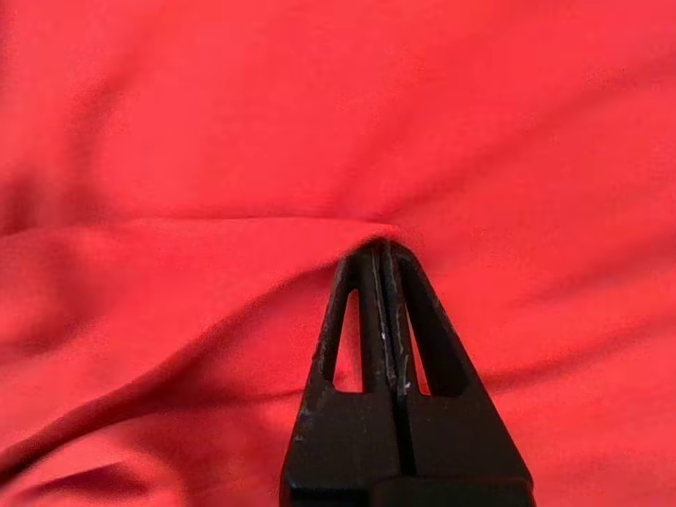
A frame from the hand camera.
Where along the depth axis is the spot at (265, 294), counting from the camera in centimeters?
12.6

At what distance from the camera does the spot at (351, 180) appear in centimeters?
12.4

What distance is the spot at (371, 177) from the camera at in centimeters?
12.4

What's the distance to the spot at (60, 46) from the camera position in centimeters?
12.8

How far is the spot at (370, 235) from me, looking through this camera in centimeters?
12.0

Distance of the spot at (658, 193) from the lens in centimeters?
11.8

